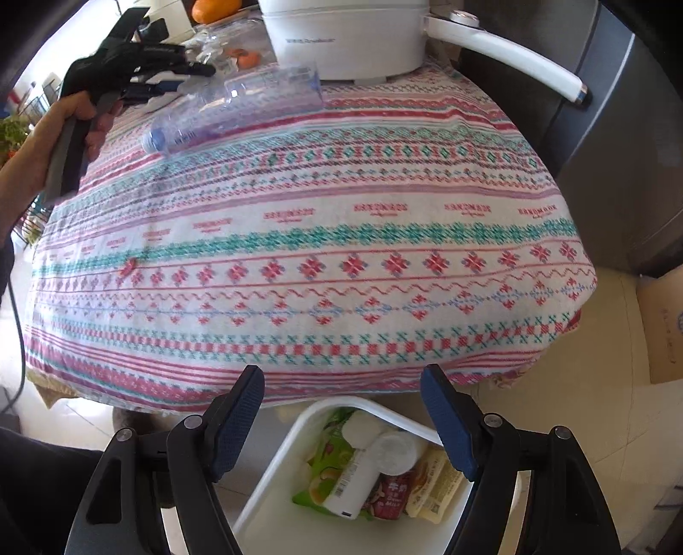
Q: Is the white bottle at pixel [366, 474] nearer the camera than the white bin at pixel [299, 427], or is it the reverse? Answer in a sentence.
A: Between the white bin at pixel [299, 427] and the white bottle at pixel [366, 474], the nearer to the camera turns out to be the white bin.
Q: please estimate depth for the spot at pixel [481, 213]
Answer in a sentence.
A: The picture puts the spot at pixel [481, 213] at a depth of 17.2 centimeters.
Q: Distance from the white bottle at pixel [366, 474] to the white bin at pixel [299, 427]? Answer in a sentence.
A: The 3D distance between the white bin at pixel [299, 427] and the white bottle at pixel [366, 474] comes to 17.4 centimeters.
Q: Estimate how far from the lens the spot at pixel [252, 143] is. Answer in a sentence.
A: From the viewpoint of this photo, the spot at pixel [252, 143] is 22.2 centimeters away.
Q: How far does the spot at pixel [336, 262] sit from the spot at pixel [451, 220]? Answer in a sentence.
A: As the crow flies, the spot at pixel [451, 220] to the spot at pixel [336, 262] is 8.9 centimeters.
Q: What depth does the camera see the spot at pixel [294, 289] at? Answer in a sentence.
A: The spot at pixel [294, 289] has a depth from the camera of 16.7 centimeters.
